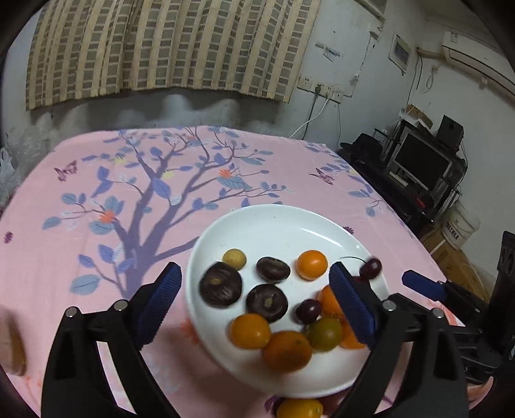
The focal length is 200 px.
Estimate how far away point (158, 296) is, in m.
0.08
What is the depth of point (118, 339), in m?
0.05
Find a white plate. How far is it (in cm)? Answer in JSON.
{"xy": [273, 222], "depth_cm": 29.0}
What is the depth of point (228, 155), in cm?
43.5
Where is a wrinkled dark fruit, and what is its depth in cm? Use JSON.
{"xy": [220, 284], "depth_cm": 17.9}
